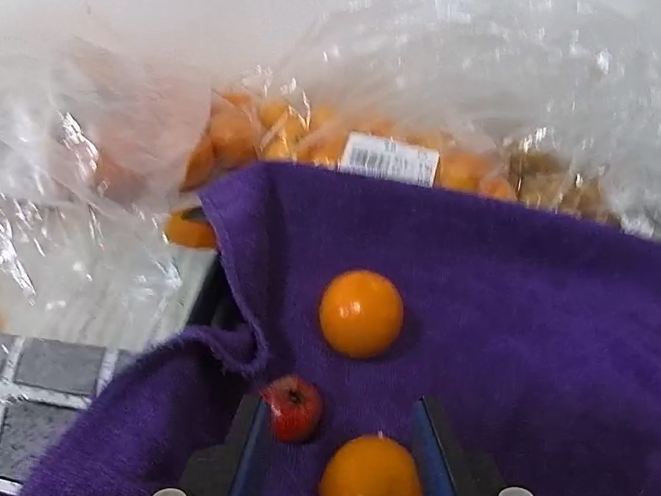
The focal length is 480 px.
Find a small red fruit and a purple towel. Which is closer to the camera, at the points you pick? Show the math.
Small red fruit: at (295, 409), depth ~ 15.4 cm
Purple towel: at (545, 307), depth ~ 23.9 cm
Comparison: 15.4 < 23.9
Answer: small red fruit
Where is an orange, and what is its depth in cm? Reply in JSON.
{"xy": [371, 493], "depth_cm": 12.5}
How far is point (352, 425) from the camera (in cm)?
17.2
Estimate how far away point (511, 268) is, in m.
0.253
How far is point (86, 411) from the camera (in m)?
0.121
